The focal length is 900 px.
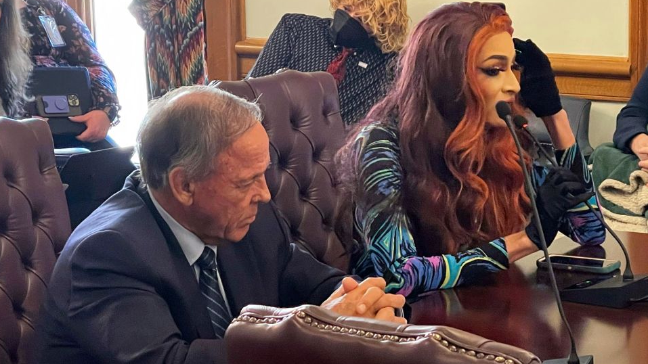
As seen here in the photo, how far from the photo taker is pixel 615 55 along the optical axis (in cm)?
378

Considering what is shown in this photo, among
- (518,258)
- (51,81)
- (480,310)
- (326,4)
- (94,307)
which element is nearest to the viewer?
(94,307)

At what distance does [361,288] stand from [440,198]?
0.53 m

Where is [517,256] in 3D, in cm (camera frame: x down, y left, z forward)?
(16, -41, 190)

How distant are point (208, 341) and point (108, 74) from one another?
2.25m

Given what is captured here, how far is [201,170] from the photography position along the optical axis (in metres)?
1.48

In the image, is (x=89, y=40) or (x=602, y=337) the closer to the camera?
(x=602, y=337)

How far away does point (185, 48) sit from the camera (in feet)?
13.6

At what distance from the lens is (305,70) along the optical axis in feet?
11.7

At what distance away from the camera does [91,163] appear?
2.41m

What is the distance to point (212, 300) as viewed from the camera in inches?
60.9

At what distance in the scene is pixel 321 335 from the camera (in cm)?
75

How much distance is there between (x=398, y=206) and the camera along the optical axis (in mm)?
1948

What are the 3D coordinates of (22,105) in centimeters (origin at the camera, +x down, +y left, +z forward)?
(-25, 100, 301)

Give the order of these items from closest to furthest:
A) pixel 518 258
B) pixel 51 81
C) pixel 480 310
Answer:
1. pixel 480 310
2. pixel 518 258
3. pixel 51 81

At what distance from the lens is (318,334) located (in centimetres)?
75

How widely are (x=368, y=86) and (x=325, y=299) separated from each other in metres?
1.88

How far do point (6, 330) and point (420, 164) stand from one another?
934 mm

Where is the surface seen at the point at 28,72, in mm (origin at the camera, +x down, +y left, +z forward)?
(-364, 977, 2991)

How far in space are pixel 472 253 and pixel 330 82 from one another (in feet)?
2.10

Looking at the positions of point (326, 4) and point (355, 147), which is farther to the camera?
point (326, 4)

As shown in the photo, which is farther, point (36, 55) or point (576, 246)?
point (36, 55)

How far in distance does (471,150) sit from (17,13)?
1.72m
